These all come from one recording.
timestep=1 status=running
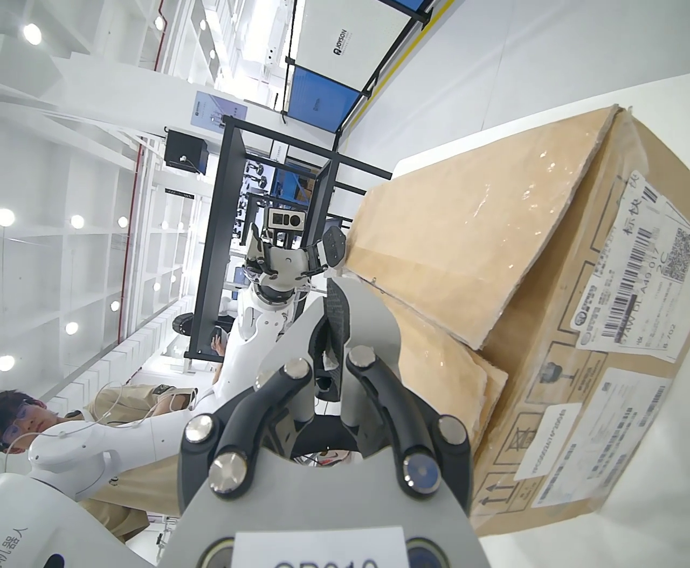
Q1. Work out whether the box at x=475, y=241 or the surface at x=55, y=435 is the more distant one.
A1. surface at x=55, y=435

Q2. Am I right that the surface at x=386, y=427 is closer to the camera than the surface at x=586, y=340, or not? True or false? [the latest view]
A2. true

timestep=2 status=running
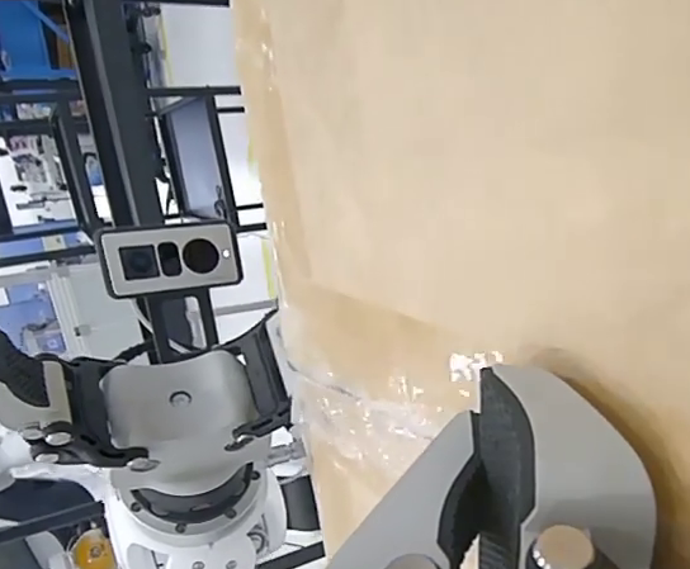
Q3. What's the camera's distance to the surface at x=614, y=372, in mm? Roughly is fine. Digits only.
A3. 106

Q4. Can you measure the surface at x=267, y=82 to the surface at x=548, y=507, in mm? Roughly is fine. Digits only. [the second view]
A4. 185

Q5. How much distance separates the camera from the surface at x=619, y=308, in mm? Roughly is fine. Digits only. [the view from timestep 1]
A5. 126

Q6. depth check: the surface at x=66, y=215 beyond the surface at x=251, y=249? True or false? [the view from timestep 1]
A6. true

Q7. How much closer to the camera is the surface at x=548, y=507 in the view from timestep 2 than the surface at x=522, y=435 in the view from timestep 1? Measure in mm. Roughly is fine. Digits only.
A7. 45

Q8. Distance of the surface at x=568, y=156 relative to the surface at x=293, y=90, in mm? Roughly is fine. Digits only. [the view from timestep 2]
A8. 122

